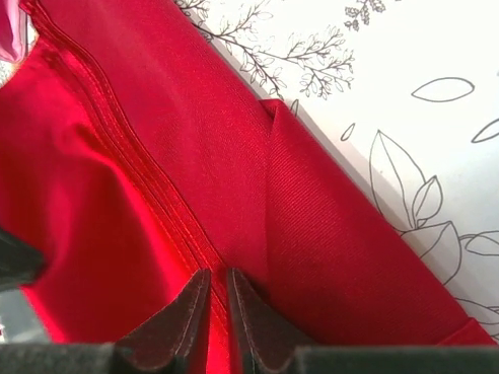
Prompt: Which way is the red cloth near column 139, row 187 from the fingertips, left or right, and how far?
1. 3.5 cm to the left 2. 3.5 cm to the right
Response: 1.

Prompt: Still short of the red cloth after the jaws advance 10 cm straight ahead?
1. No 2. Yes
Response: 1.

